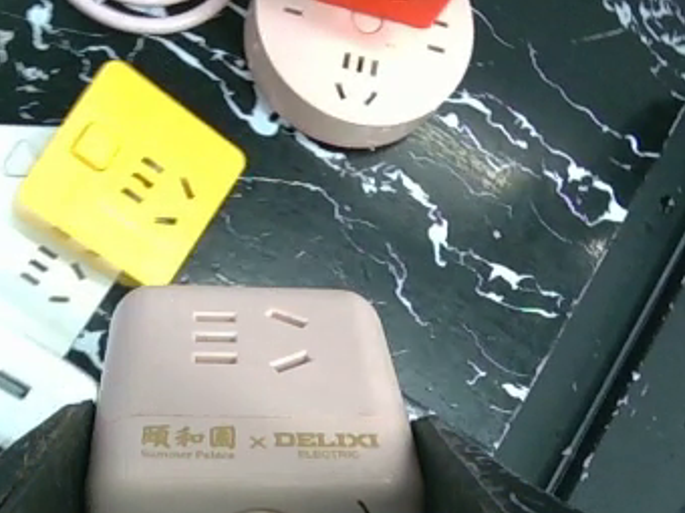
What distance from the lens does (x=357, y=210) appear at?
379mm

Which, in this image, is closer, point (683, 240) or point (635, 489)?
point (635, 489)

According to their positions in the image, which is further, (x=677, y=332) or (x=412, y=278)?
(x=677, y=332)

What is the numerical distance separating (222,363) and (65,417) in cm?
2.9

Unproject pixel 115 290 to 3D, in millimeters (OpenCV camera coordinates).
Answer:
(-102, 15, 345)

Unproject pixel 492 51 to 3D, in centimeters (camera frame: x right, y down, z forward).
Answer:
(7.3, -10.1, 40.8)

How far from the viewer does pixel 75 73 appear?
355mm

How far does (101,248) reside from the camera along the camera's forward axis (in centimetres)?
26.0

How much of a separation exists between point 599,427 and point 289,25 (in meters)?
0.243

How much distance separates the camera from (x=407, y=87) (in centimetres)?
35.9

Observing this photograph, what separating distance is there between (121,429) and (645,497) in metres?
0.340

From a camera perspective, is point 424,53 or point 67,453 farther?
point 424,53

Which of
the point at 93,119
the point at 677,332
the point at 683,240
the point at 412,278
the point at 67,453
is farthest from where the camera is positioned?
the point at 683,240

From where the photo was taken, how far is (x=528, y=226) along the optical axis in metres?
0.400

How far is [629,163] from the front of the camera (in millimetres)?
419

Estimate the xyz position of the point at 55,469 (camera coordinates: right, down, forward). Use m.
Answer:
(-0.040, 0.030, 0.105)

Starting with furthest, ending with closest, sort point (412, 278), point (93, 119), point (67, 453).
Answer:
point (412, 278), point (93, 119), point (67, 453)

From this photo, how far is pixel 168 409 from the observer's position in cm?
12.7

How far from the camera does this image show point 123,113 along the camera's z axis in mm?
264

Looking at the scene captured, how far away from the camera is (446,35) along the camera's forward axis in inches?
14.51

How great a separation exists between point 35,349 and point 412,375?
0.183 meters

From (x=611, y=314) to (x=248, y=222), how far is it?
7.57 inches

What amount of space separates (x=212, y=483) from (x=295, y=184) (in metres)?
0.266
